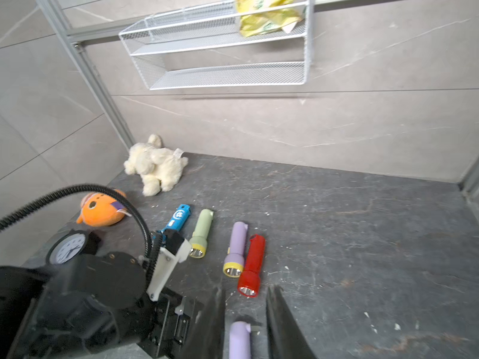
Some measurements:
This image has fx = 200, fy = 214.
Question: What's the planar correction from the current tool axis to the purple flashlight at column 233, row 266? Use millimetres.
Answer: Left 34 mm / down 256 mm

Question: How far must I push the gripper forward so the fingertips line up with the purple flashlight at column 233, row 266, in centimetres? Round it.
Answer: 24 cm

